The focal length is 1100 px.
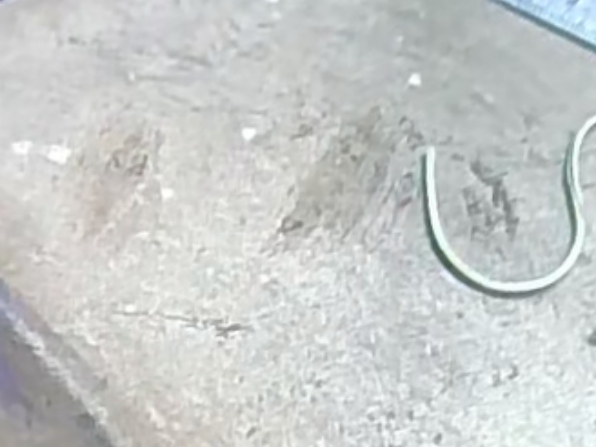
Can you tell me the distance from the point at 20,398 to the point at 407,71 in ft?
0.421

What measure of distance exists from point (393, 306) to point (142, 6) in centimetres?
11.1

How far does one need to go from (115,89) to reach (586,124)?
0.369ft

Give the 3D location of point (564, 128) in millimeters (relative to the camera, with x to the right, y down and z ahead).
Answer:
(62, -22, 269)

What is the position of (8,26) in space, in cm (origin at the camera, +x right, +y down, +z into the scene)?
(-7.4, -5.0, 28.0)

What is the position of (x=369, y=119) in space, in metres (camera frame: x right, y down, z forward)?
(0.017, -0.024, 0.266)

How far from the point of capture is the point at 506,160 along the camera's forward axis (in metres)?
0.261

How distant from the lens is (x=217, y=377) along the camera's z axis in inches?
8.39

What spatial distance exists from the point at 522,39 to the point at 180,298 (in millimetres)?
123

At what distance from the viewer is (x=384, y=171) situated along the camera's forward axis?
25.4 centimetres

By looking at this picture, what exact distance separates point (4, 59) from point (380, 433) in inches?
5.34

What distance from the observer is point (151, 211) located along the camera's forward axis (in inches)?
9.50

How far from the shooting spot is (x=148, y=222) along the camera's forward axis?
0.782 ft

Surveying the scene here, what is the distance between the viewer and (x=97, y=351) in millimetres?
215

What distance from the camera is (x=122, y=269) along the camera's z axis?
0.753 feet

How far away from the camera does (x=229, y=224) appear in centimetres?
24.0

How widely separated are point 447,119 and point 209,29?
6.4cm

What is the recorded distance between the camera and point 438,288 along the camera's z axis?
234 mm
